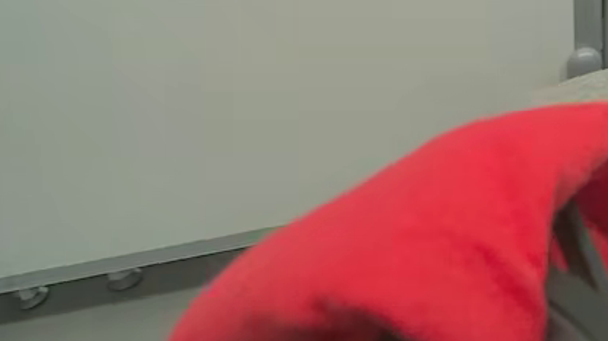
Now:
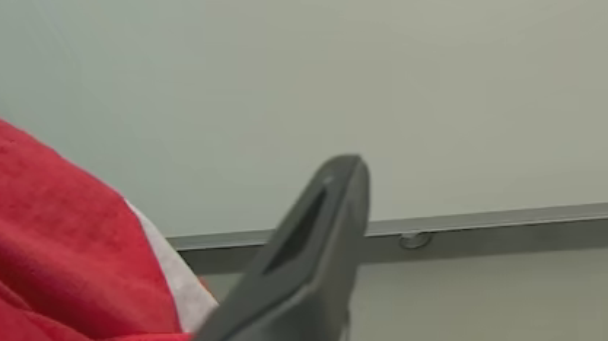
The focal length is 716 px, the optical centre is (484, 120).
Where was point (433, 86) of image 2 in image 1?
[130, 125]
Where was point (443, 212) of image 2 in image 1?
[151, 247]
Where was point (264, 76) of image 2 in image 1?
out of view
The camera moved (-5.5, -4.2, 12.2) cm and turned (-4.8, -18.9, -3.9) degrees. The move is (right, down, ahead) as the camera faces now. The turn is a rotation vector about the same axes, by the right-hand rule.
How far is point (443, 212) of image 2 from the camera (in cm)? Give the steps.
Match in image 1: (151, 247)
Lens distortion: small
Corrected for the turn = (151, 247) rotated by (4.8, 18.9, 3.9) degrees = (405, 164)
Shift in y = 164 - 212 = -48 px
Pixels from centre = 164 - 120 = 44 px
Depth = (focal length * move down - pixels from centre * move ahead) / shift = (716 * (-4.2) - 44 * 12.2) / (-48) = (-3007.2 - 536.8) / (-48) = -3544 / (-48) = 73.8 cm
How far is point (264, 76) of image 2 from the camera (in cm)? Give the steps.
Match in image 1: out of view, so can't triangulate
Estimated depth ~ 67.1 cm
